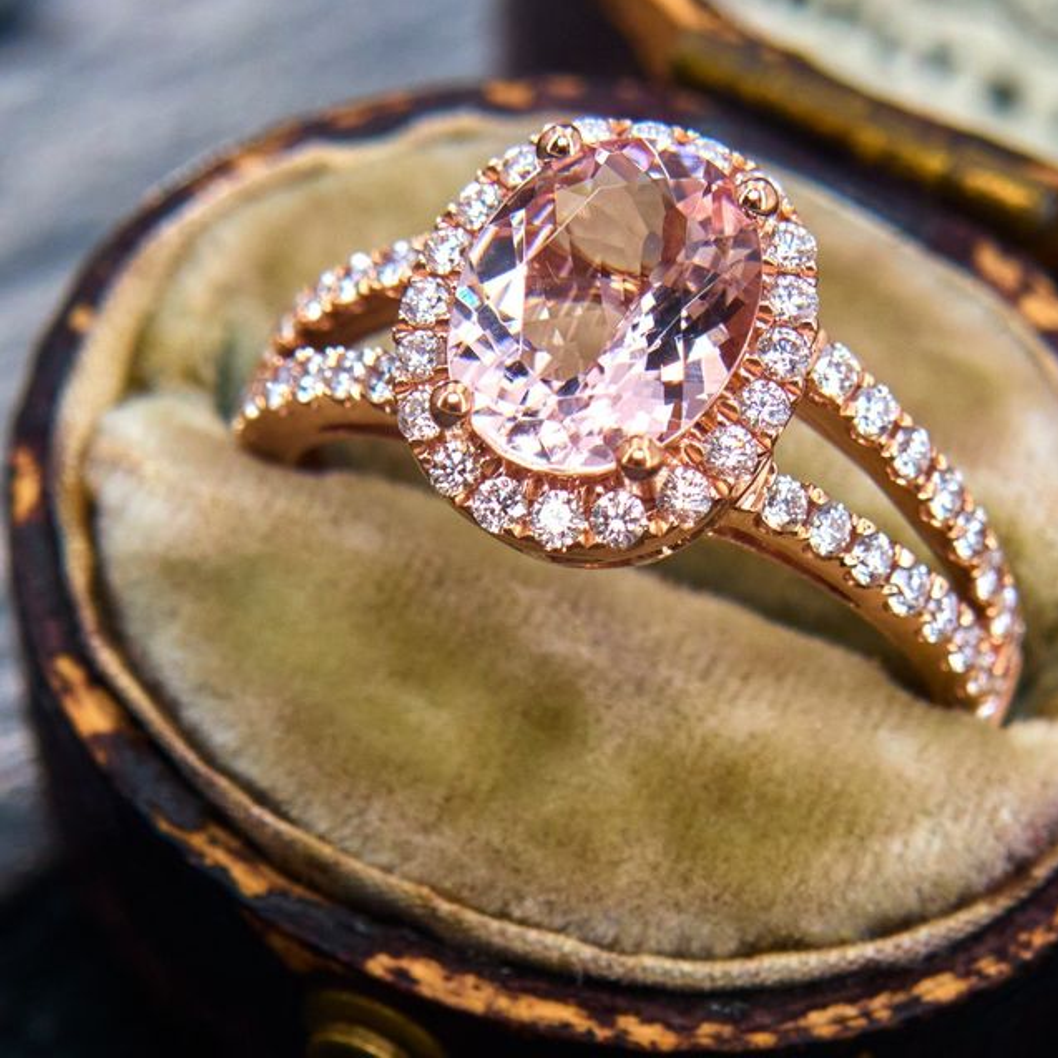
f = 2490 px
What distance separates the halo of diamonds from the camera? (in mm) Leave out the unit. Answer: 58
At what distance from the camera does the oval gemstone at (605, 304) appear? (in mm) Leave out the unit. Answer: 59
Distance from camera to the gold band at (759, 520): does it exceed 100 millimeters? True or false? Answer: false
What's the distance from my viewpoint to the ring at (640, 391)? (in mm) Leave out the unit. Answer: 59
